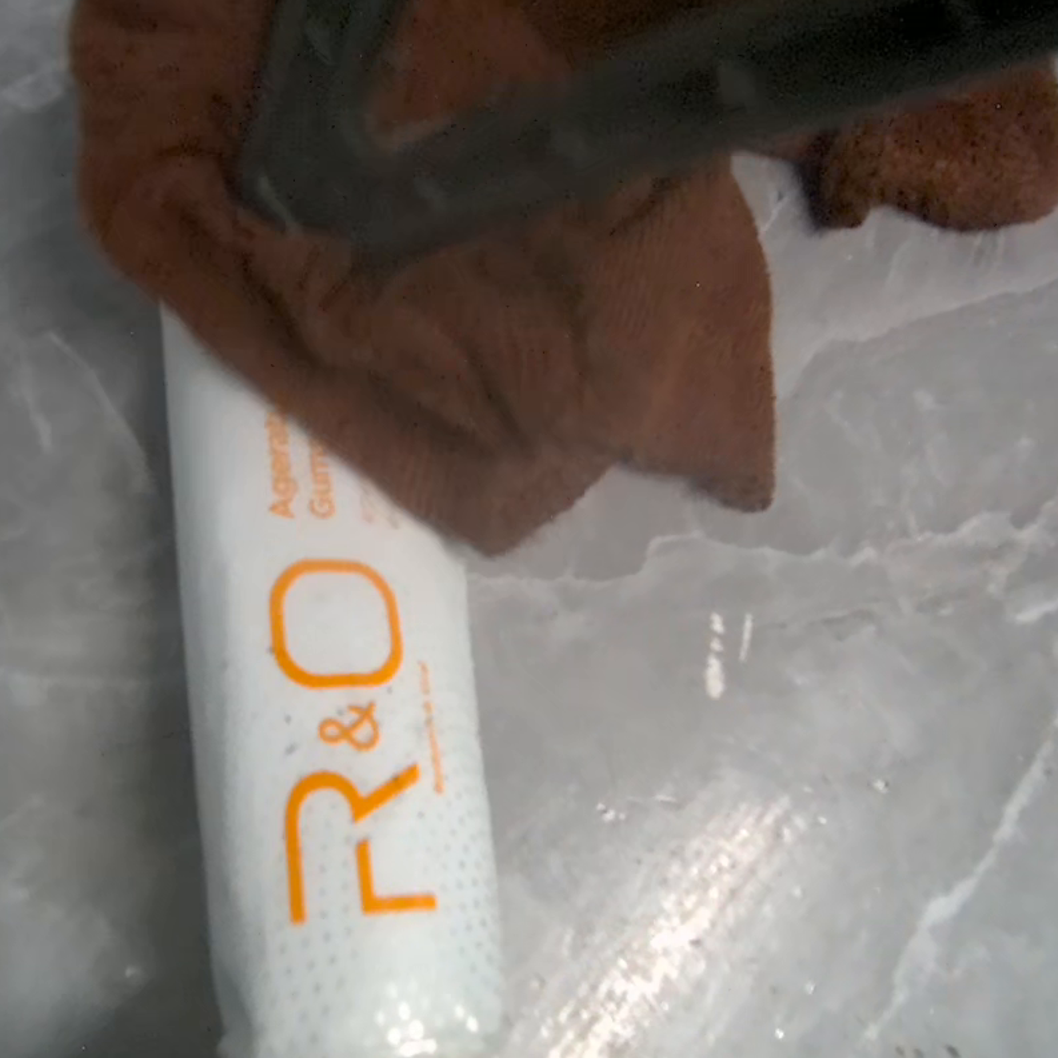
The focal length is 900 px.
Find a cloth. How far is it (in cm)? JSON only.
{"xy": [563, 351], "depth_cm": 11.3}
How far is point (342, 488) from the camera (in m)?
0.106
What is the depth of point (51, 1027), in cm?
10.9
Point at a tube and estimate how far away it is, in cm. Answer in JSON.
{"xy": [342, 795], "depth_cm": 9.5}
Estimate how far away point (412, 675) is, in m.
0.102
